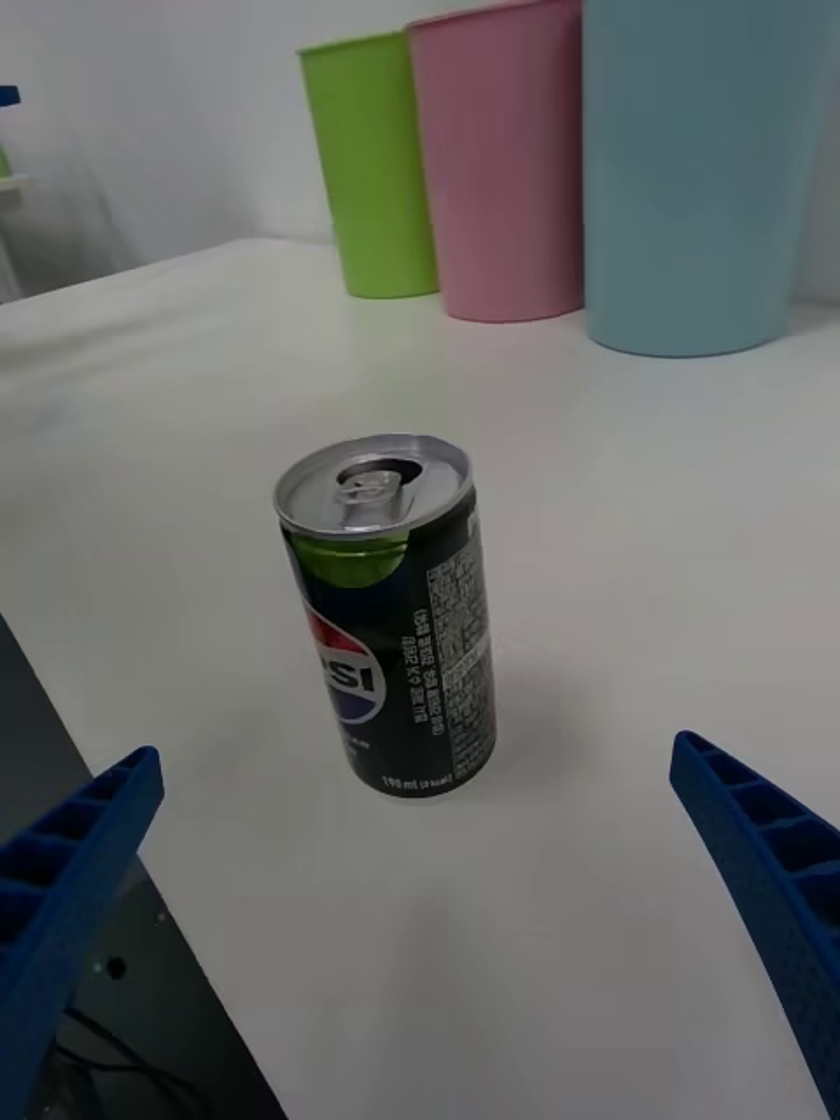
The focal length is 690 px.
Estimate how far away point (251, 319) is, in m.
0.72
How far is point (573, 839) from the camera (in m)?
0.20
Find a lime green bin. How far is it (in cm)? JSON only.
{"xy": [375, 165], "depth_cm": 64.6}
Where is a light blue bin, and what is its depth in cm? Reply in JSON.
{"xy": [711, 165], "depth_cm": 41.5}
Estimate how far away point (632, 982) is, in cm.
16.6
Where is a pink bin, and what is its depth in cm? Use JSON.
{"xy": [506, 156], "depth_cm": 52.6}
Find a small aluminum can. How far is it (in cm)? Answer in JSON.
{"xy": [389, 618], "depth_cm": 17.2}
